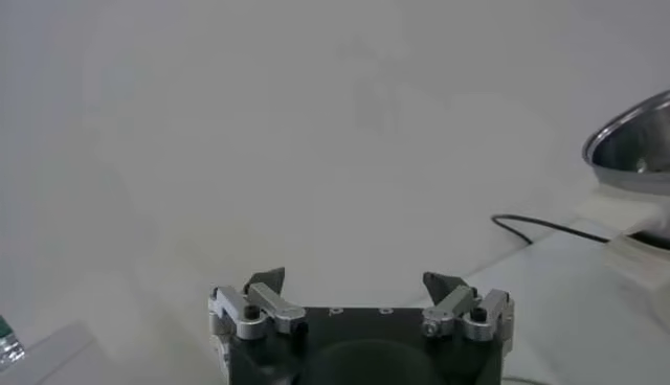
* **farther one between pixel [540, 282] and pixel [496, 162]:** pixel [496, 162]
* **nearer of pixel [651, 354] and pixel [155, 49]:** pixel [651, 354]
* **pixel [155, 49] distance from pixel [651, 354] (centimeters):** 77
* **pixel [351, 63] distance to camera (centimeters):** 59
